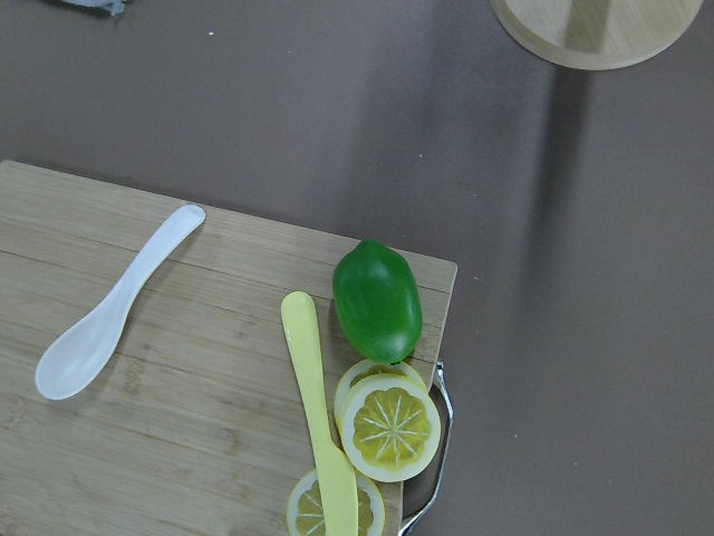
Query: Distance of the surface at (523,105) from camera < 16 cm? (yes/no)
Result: No
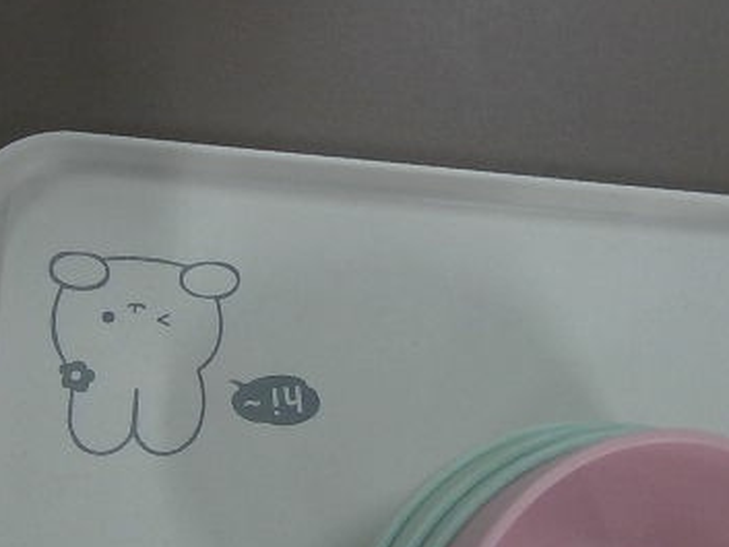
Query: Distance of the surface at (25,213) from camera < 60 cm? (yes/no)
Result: Yes
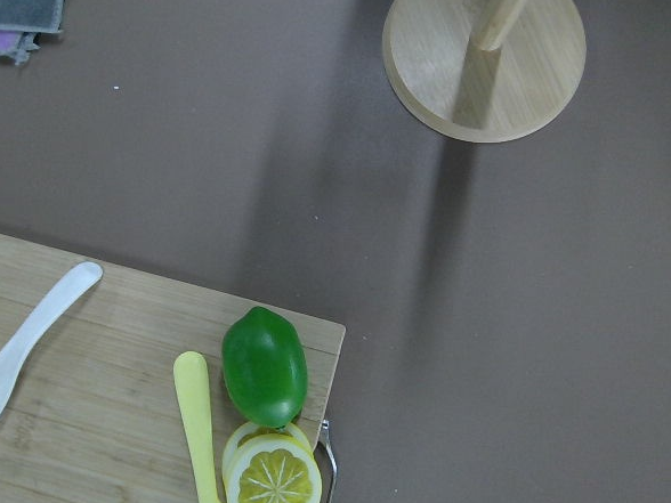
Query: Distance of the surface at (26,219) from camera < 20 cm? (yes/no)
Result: No
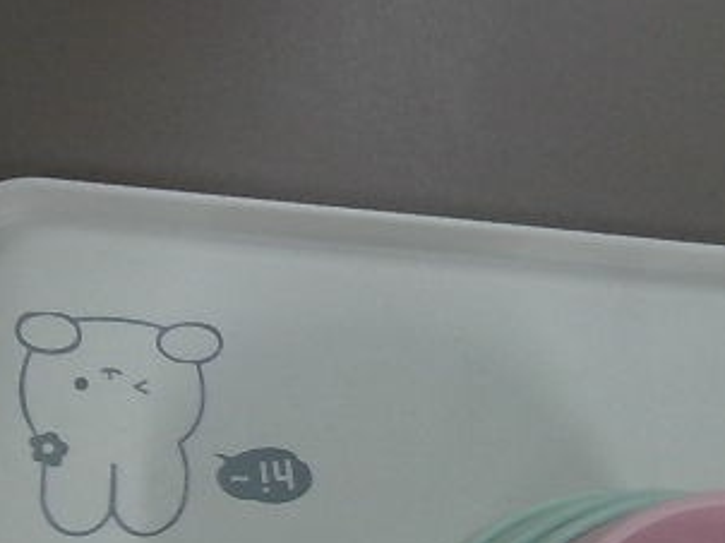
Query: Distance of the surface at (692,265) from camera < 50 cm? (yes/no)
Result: Yes
